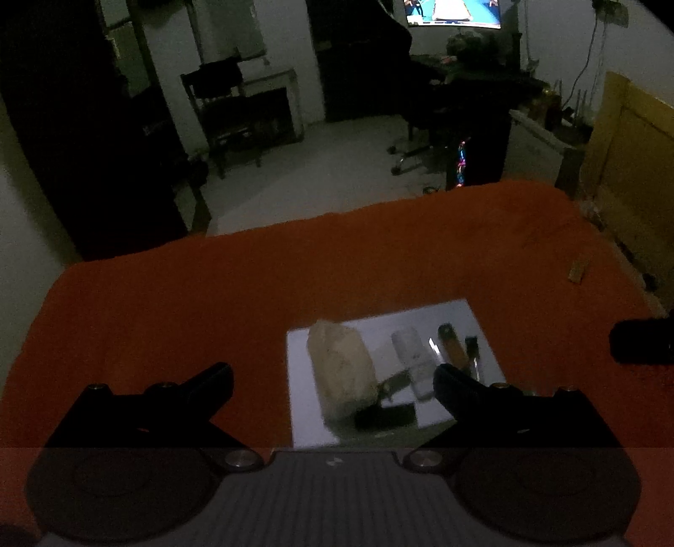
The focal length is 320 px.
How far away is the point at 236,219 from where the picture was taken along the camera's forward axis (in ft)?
6.786

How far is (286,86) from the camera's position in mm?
2706

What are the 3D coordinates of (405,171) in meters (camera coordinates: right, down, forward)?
(0.523, -0.865, 2.202)

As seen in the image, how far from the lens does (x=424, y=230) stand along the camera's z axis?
2.584 feet

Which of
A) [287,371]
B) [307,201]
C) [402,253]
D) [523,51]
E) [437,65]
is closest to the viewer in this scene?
[287,371]

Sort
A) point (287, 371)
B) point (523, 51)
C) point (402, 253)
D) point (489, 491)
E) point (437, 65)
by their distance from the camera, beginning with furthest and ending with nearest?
point (437, 65) > point (523, 51) > point (402, 253) > point (287, 371) > point (489, 491)

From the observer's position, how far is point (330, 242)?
2.618 ft

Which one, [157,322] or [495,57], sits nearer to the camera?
[157,322]

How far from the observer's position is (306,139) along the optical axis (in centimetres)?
291.1

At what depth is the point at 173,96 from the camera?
2363mm

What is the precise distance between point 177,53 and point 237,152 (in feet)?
4.497

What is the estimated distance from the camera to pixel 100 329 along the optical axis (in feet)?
2.227

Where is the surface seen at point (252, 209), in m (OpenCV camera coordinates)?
(-0.587, -0.547, 2.117)

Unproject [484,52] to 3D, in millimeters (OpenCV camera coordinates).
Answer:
(880, -1383, 1306)

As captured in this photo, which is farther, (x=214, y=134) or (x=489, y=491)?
(x=214, y=134)

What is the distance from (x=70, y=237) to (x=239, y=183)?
5.003 ft

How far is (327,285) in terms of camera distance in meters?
0.702

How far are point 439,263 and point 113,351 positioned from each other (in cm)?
82.6

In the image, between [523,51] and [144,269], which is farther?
[523,51]

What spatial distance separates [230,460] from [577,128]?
4.414 feet

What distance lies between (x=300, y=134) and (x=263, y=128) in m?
0.426

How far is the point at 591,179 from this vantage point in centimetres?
73.9

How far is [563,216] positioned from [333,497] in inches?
40.30
